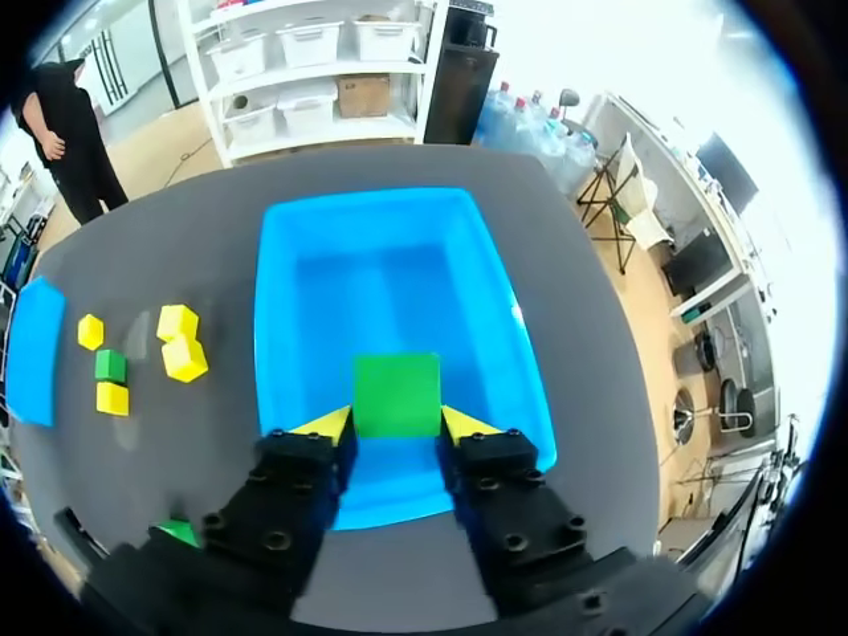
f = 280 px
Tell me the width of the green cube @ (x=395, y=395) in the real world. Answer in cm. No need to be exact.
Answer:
roughly 4cm
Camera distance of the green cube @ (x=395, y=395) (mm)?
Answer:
I'd say 112mm.
